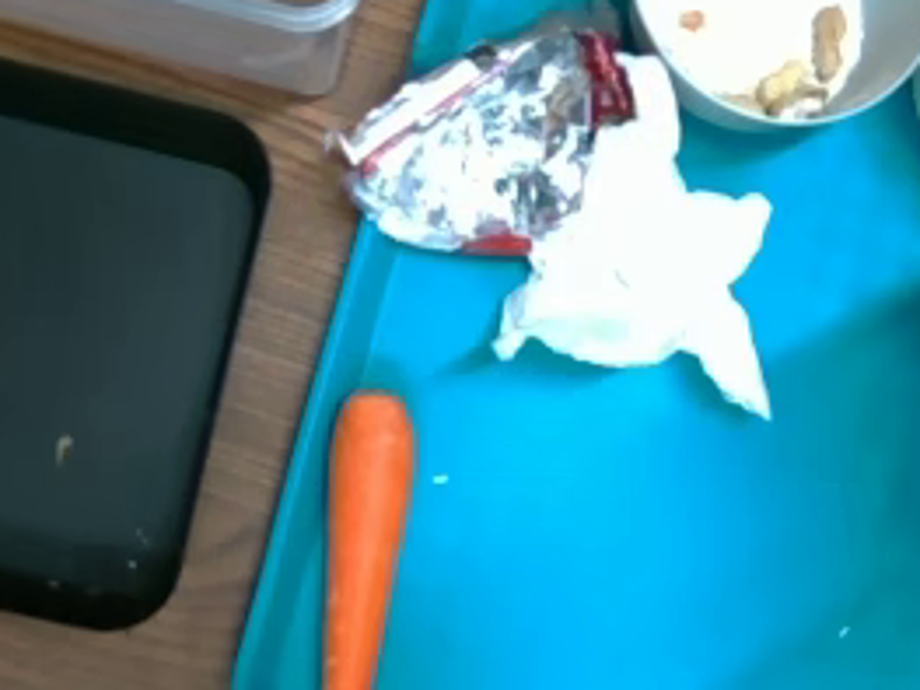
Question: Suppose a toy car drives from the white napkin near x=627, y=302 straight to the photo's right side. Does it have to cross the middle of the photo?
Answer: no

Question: Suppose two copies of the white napkin near x=627, y=302 slid sideways at the same speed in opposite directions. Which way, right or left, is the one that exits the photo last going?
Answer: left

